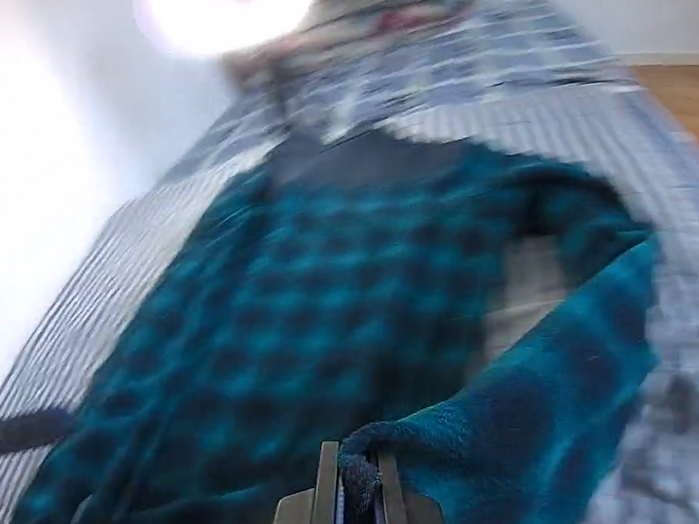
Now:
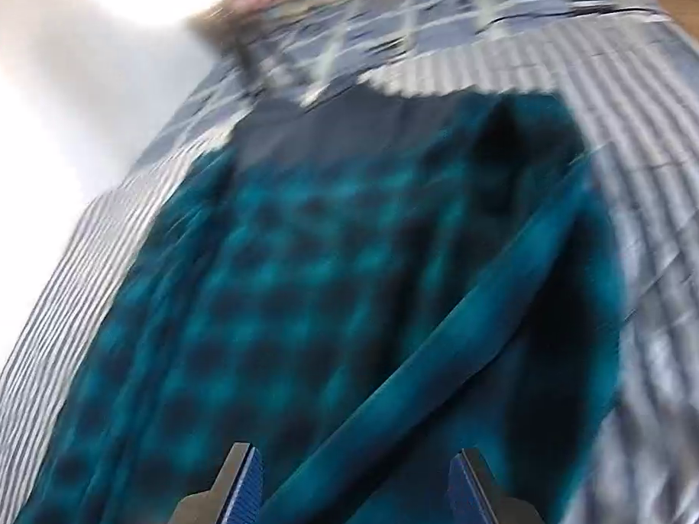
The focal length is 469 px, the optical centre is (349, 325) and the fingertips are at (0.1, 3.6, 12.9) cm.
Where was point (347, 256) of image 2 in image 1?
[371, 252]
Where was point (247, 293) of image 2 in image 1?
[286, 276]
